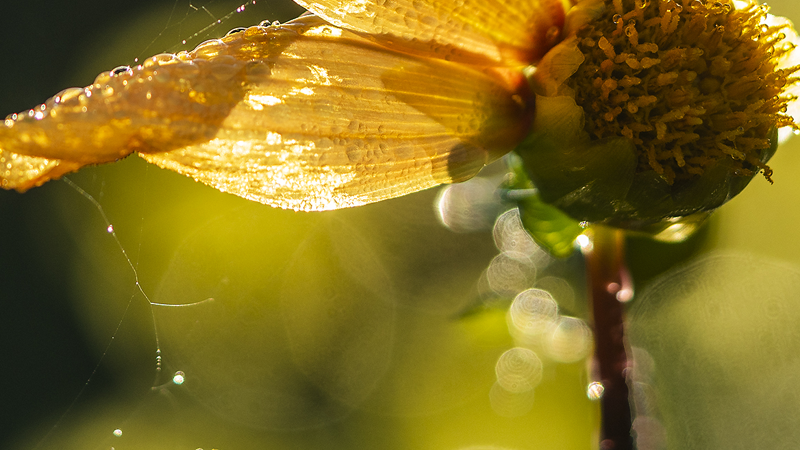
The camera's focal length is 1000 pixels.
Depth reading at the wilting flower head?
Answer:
0.065 m
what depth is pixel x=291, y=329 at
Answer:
0.096 m
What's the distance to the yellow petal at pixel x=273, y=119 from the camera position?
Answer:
0.058 m
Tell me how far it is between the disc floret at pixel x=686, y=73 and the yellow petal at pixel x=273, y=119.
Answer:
0.028 m
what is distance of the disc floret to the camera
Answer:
0.069 m
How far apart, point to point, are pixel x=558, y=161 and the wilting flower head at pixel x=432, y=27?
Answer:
0.012 m
